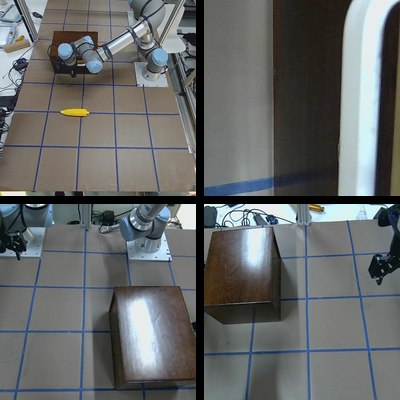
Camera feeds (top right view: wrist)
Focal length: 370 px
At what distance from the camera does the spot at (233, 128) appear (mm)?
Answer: About 282 mm
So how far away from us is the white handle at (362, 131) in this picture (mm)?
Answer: About 135 mm
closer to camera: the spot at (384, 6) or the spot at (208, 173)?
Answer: The spot at (384, 6)
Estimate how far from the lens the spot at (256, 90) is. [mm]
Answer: About 284 mm
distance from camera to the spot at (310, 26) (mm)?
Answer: About 217 mm
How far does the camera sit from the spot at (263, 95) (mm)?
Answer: About 288 mm
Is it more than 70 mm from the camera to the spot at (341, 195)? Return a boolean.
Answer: True
